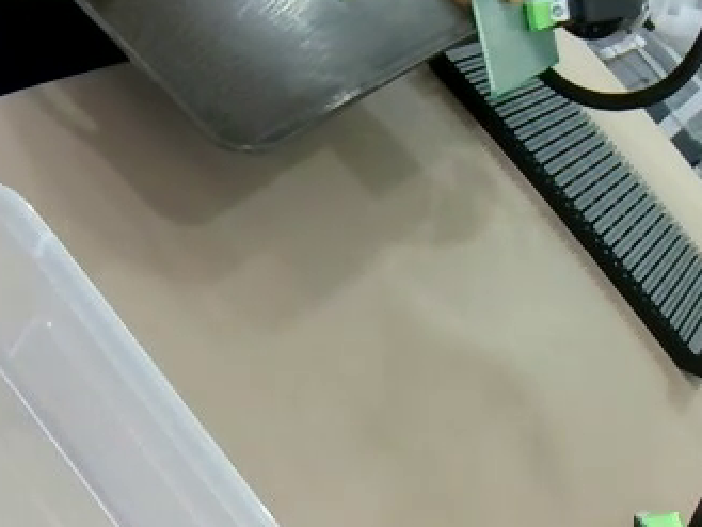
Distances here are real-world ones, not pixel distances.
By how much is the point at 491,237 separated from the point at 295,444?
12.28 inches

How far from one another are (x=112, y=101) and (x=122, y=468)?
29.9 cm

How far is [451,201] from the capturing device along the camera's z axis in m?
0.70

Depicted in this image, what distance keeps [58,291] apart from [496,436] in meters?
0.35

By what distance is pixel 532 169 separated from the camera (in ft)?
2.58

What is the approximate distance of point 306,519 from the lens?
449mm

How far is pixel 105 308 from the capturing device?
1.111 ft

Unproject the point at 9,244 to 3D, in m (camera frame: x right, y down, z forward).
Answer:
(-0.164, -0.012, 0.348)

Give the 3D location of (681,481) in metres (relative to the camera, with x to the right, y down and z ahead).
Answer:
(0.311, 0.199, 0.660)

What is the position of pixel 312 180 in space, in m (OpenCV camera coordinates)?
(-0.031, -0.067, 0.621)

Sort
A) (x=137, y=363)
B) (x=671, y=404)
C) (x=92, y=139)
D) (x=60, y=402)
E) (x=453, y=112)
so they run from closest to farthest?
1. (x=137, y=363)
2. (x=60, y=402)
3. (x=92, y=139)
4. (x=671, y=404)
5. (x=453, y=112)

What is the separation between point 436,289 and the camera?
625mm

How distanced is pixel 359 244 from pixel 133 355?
0.30 m

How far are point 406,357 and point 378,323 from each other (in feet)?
0.11

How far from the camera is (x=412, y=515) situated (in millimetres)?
490

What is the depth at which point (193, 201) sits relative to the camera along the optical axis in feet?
1.78

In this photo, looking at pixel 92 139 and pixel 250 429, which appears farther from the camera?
pixel 92 139

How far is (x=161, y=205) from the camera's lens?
20.72 inches

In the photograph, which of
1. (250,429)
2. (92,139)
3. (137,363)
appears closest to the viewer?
(137,363)

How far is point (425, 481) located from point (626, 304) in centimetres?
35.9

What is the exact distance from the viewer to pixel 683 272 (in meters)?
0.83

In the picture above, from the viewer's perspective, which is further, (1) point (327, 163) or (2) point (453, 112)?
(2) point (453, 112)

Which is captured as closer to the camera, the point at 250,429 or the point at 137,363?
the point at 137,363
